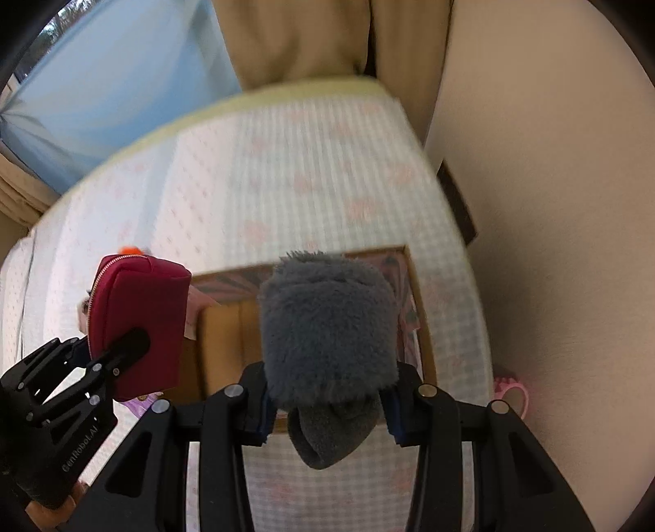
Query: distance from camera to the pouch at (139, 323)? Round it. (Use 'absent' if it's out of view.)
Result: Around 13 centimetres.
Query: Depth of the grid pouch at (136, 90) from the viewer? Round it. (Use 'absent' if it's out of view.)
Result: absent
